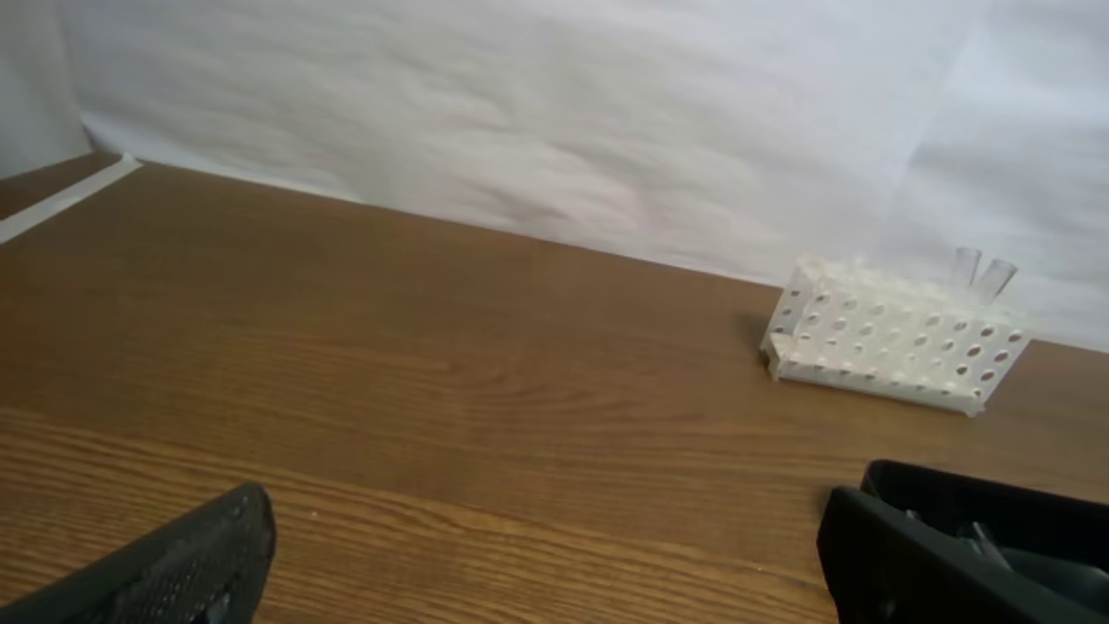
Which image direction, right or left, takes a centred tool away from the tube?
Left
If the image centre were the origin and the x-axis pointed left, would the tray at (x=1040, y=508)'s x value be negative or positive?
Negative
